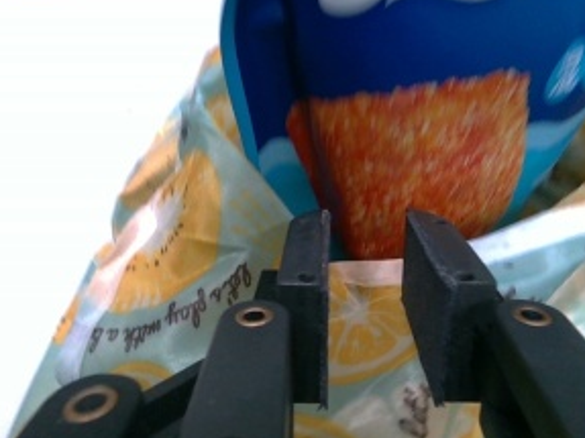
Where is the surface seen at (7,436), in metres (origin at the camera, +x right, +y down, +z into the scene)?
(-0.097, 0.074, 0.156)

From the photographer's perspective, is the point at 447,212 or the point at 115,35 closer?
the point at 447,212

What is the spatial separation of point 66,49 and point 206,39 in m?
0.092

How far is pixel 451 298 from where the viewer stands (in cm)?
7.4

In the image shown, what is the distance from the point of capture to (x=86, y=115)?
10.30 inches

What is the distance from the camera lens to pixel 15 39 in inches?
12.17

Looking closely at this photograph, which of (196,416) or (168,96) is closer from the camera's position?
(196,416)

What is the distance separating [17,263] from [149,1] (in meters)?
0.229

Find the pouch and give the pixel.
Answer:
(420, 131)

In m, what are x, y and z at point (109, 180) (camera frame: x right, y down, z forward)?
(-0.092, -0.020, 0.231)

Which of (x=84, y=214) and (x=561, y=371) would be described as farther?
(x=84, y=214)

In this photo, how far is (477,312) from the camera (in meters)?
0.074

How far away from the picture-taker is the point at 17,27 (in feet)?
1.045

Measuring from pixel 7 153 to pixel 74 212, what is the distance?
62mm

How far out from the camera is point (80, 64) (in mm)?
291

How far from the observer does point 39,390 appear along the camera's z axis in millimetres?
158

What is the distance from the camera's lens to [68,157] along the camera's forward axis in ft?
0.790

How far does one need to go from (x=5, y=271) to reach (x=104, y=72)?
14.4 cm
